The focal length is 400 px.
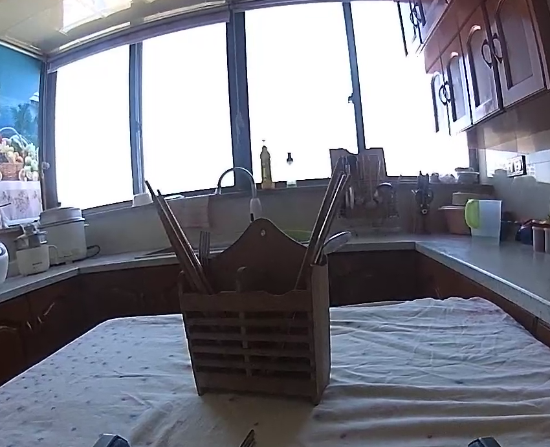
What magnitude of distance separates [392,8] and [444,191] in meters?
1.216

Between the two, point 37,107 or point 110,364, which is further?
point 37,107

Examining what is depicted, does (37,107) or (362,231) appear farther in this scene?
(37,107)

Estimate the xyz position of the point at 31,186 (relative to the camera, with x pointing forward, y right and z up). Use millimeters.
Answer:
(2223, -1547, 327)

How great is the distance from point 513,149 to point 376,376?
64.99 inches

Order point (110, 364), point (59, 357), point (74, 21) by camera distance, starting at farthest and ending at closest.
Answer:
point (74, 21)
point (59, 357)
point (110, 364)

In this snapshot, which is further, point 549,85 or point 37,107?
point 37,107

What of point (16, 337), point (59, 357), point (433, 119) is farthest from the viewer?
point (433, 119)

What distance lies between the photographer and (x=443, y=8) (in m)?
1.254

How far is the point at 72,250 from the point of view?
75.49 inches

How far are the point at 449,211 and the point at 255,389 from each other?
1.616 m

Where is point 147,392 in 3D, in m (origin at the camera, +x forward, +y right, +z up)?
(0.411, -0.150, -0.188)

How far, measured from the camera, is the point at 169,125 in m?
2.340

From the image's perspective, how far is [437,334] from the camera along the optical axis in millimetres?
530

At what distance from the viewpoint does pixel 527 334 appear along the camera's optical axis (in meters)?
0.499

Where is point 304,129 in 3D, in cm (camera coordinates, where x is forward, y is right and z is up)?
(222.2, 15.9, 53.8)

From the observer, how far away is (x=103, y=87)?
2.373 metres

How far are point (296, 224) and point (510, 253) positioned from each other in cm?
116.7

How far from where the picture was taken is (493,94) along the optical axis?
1.161 meters

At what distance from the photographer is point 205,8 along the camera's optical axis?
2236 millimetres

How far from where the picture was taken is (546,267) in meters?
0.761

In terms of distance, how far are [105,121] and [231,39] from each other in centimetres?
93.4

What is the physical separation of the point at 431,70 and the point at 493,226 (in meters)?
1.029
